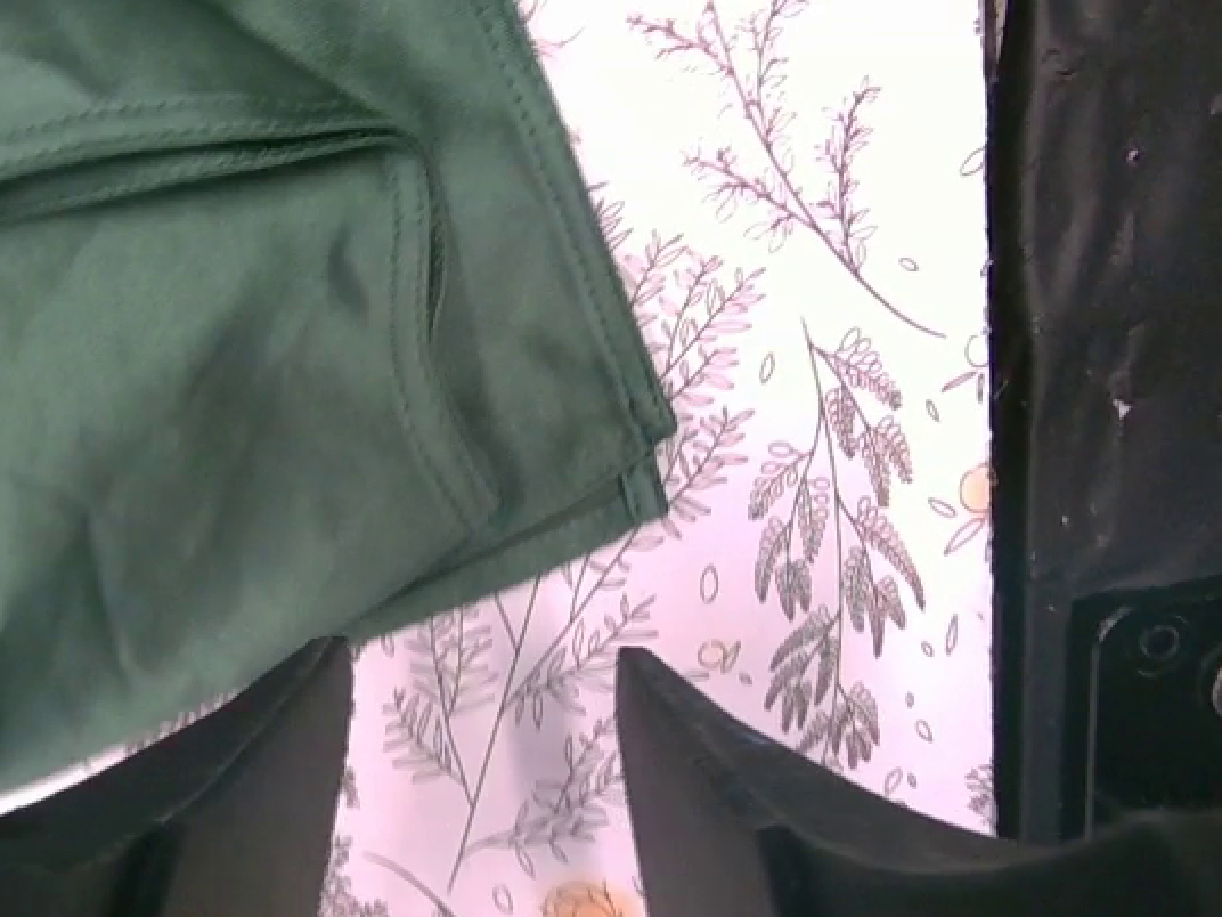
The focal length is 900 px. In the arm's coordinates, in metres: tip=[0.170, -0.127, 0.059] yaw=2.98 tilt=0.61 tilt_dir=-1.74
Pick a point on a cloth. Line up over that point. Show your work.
Cloth: at (190, 363)
Where the gripper would land: (481, 585)
Error right in the picture ≈ -0.059 m
Error up in the picture ≈ 0.046 m
Picture right, in the arm's axes = (cos(yaw), sin(yaw)) = (cos(2.98), sin(2.98)) = (-0.987, 0.161)
Picture up, in the arm's axes = (-sin(yaw), cos(yaw)) = (-0.161, -0.987)
Move = error right * picture right + error up * picture up = -0.059 * (-0.987, 0.161) + 0.046 * (-0.161, -0.987) = (0.051, -0.055) m
Target = tip + move = (0.170, -0.127) + (0.051, -0.055) = (0.221, -0.182) m
Distance to move = sqrt(0.051^2 + (-0.055)^2) = 0.075 m
Lined up before moving (within 0.02 m)? 0.075 >= 0.02, so no
